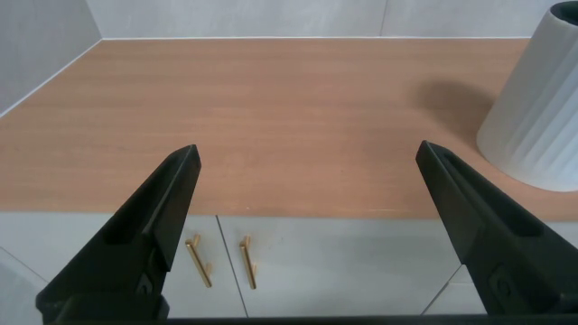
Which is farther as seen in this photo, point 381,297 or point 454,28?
point 454,28

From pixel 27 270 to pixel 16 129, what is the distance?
0.848 feet

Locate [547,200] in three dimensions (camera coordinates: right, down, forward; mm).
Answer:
(348, 49, 387)

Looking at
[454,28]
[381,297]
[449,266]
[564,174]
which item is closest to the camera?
[564,174]

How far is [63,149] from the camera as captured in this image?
0.47m

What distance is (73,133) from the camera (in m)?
0.50

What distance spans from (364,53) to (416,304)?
62.4 cm

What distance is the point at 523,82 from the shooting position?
37.5 cm

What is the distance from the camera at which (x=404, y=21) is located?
800 mm

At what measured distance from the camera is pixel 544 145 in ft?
1.22

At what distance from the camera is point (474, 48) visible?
77.4 centimetres

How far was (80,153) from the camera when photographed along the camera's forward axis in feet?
1.52

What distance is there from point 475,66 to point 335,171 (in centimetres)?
52.4

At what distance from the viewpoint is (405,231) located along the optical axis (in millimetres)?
428

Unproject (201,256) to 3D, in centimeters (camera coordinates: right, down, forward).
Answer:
(-14.6, 15.4, 48.4)

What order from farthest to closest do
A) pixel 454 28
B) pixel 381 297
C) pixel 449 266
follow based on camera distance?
pixel 454 28 > pixel 381 297 > pixel 449 266

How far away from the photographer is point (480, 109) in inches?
21.62

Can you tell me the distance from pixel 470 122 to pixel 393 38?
0.42 metres

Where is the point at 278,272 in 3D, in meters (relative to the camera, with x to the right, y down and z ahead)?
(-0.020, 0.196, 0.530)

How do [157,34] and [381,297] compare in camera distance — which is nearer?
[381,297]

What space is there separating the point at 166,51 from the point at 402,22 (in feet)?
2.11

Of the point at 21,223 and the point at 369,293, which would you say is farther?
the point at 369,293

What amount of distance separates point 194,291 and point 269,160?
356mm
